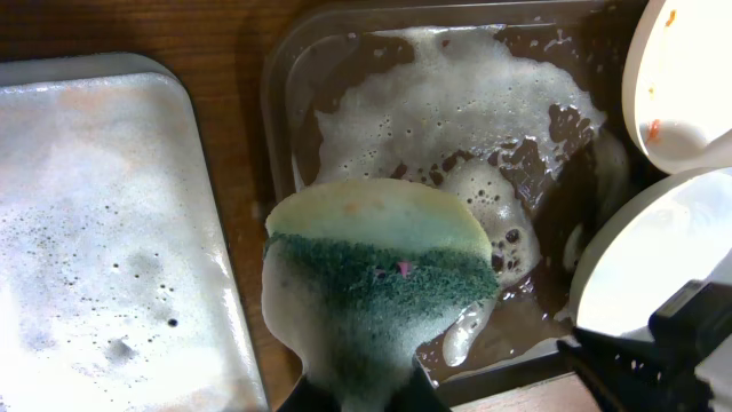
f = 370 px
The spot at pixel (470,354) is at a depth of 30.8 cm.
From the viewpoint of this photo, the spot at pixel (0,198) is 19.4 cm away.
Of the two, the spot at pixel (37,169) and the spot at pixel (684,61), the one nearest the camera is the spot at pixel (37,169).
